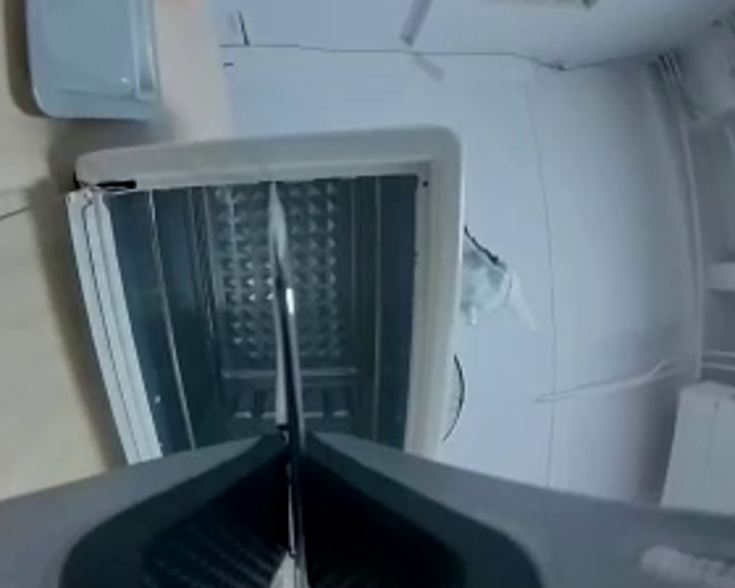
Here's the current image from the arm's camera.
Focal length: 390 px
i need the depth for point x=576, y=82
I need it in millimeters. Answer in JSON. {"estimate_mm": 1950}
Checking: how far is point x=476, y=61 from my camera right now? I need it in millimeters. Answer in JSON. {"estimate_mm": 1844}
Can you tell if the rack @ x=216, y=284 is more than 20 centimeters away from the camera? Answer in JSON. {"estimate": true}
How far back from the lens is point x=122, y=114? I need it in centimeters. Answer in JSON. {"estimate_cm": 27.3}
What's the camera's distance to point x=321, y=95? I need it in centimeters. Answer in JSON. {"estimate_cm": 172.1}
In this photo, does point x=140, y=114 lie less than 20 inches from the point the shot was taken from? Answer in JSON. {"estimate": true}
